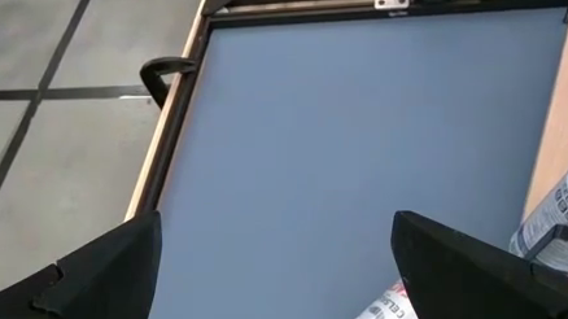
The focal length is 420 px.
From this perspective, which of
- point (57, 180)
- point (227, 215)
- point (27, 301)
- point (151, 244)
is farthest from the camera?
point (57, 180)

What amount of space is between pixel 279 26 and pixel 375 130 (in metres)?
0.277

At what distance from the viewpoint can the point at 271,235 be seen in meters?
0.531

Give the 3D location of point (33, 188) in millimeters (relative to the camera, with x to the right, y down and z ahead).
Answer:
(-1023, 119, 1606)

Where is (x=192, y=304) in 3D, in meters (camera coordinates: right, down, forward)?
(-0.112, 0.175, 0.501)

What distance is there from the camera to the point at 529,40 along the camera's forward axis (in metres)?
0.617

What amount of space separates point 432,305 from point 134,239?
6.4 cm

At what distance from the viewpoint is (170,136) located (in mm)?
628

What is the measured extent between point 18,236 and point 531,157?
1.648 metres

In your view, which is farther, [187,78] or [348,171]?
[187,78]

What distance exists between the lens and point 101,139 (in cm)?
166.9

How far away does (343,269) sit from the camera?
1.618ft

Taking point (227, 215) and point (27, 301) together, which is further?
point (227, 215)

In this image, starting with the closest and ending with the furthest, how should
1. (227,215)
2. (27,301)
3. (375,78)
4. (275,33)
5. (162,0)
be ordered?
(27,301)
(227,215)
(375,78)
(275,33)
(162,0)

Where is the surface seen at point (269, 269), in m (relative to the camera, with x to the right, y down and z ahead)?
(-0.019, 0.132, 0.509)

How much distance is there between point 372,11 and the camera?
687 millimetres

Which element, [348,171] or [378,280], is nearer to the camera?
[378,280]

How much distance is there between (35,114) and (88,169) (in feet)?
1.662

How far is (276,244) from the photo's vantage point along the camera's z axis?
523 millimetres

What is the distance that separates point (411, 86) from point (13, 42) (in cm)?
237.0

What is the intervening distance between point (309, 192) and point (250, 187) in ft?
0.263

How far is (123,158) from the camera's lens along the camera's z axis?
5.223ft

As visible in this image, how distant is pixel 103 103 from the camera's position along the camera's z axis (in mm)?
1782
